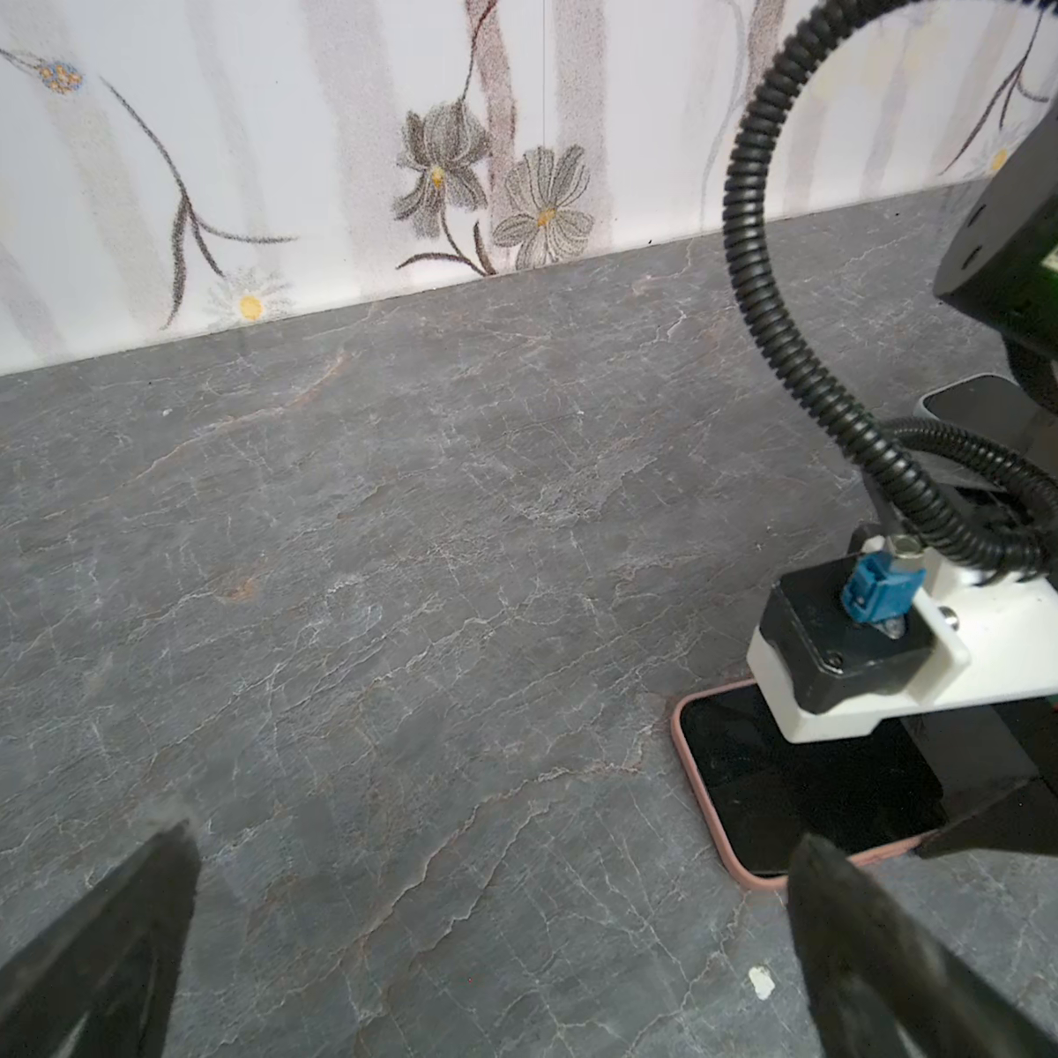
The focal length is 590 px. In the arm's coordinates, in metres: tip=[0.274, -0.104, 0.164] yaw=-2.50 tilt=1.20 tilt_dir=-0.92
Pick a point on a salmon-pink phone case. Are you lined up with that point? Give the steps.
Salmon-pink phone case: at (903, 846)
Where the gripper would land if lowered vertically: (501, 993)
Offset right in the image ~ 0.159 m
Offset up in the image ~ 0.040 m
Image right, in the arm's axes = (cos(yaw), sin(yaw)) = (cos(-2.50), sin(-2.50)) = (-0.801, -0.598)
Image up, in the arm's axes = (-sin(yaw), cos(yaw)) = (0.598, -0.801)
Move = offset right * image right + offset up * image up = 0.159 * (-0.801, -0.598) + 0.040 * (0.598, -0.801) = (-0.103, -0.127) m
Target = tip + move = (0.274, -0.104) + (-0.103, -0.127) = (0.171, -0.231) m
Distance to move = sqrt((-0.103)**2 + (-0.127)**2) = 0.164 m
Lined up (within 0.02 m)? 0.164 >= 0.02, so no
